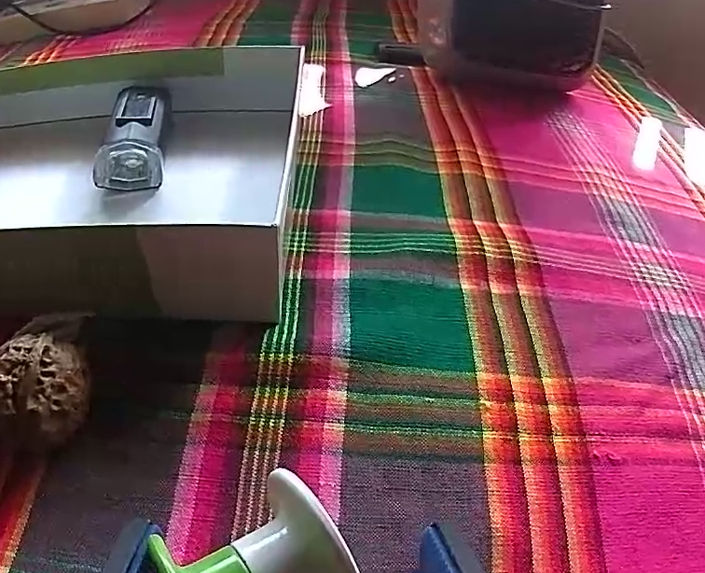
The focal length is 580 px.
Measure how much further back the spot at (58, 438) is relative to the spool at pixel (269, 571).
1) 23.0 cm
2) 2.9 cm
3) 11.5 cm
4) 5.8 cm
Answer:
2
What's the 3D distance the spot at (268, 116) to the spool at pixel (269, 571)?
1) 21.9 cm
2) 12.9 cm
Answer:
1
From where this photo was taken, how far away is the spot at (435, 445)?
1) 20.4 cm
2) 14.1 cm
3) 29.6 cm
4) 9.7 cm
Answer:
2
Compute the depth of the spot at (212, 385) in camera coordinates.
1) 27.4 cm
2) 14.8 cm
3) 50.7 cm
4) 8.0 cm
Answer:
2
